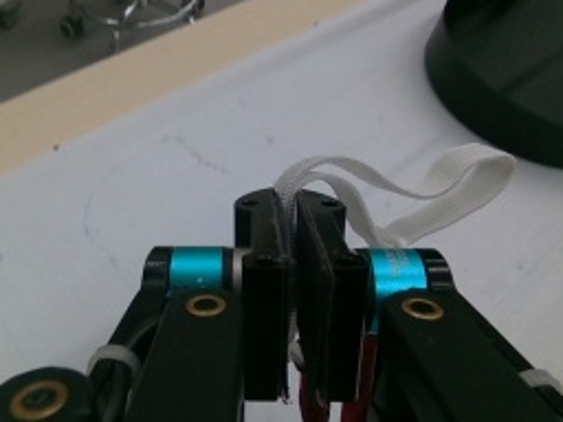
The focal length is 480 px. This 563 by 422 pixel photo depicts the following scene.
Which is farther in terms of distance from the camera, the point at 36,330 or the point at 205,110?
the point at 205,110

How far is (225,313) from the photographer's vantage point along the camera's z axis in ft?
0.22

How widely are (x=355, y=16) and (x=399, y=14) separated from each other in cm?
3.4

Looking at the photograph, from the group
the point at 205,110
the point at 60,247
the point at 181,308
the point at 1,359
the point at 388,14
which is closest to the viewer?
the point at 181,308

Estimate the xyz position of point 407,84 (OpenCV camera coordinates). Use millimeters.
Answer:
(81, -82, 316)

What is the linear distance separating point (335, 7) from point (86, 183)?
23.9 centimetres

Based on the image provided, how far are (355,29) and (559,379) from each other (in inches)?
9.74

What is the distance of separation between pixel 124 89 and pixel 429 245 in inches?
8.19

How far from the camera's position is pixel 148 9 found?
121.8 centimetres

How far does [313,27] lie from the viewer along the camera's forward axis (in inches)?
13.33

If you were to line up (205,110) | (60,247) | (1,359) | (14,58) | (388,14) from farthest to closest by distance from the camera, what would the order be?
(14,58) → (388,14) → (205,110) → (60,247) → (1,359)

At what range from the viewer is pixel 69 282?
20.9cm

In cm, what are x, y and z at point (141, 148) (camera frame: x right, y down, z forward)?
(-7.8, -3.5, 25.8)

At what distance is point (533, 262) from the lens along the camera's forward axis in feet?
0.82

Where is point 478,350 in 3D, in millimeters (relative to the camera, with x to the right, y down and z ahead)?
(25, 18, 63)

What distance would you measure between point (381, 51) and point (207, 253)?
0.29 metres

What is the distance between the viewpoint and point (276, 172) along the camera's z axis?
261mm

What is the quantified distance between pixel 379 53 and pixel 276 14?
0.09 m

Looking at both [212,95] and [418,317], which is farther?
[212,95]

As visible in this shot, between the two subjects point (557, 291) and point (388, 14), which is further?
point (388, 14)

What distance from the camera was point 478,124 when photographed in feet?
0.95

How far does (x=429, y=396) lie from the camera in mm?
58

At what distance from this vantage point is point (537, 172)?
28.6 cm
